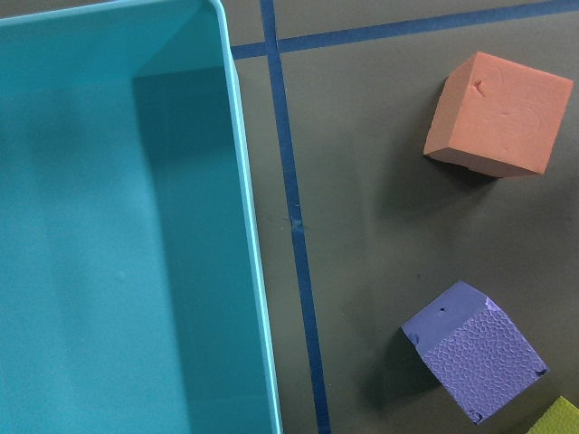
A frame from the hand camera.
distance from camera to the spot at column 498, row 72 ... 26 cm
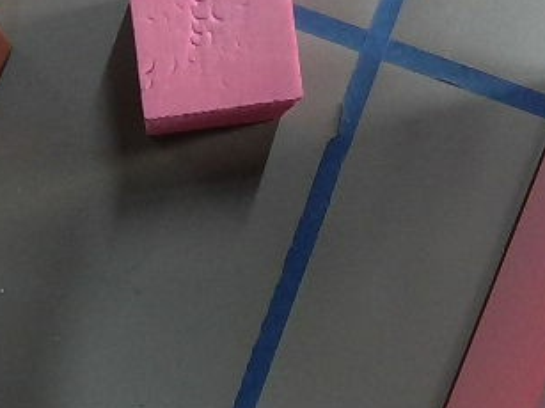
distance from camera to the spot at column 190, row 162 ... 36 cm
